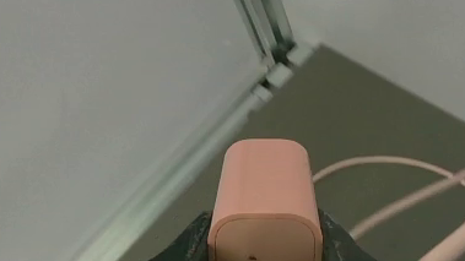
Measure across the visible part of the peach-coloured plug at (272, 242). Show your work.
True span ≈ 2.7 cm
Endpoints: (209, 242), (320, 242)
Span in pixels = 320 - 209 = 111 px
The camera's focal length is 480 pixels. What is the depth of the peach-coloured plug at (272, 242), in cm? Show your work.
Depth = focal length · true span / span in pixels = 480 · 2.7 / 111 = 11.7 cm
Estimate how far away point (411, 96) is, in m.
0.392
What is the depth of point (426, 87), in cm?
37.6
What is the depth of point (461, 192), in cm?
34.4
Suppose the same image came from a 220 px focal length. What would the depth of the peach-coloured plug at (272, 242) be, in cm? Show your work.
Depth = focal length · true span / span in pixels = 220 · 2.7 / 111 = 5.4 cm
